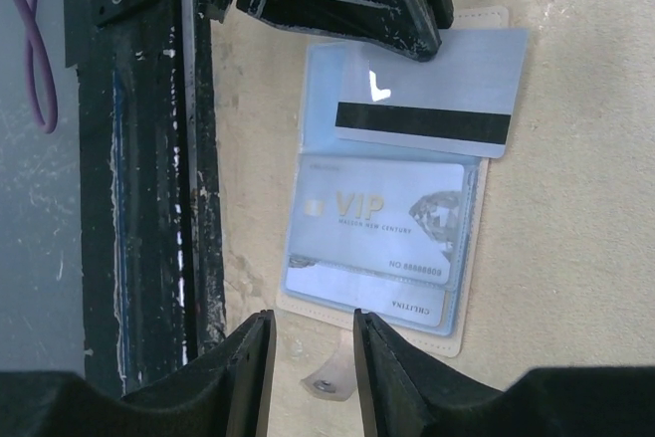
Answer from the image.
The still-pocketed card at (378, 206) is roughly 0.05 metres across.
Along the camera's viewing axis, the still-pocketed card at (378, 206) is 0.21 metres out.
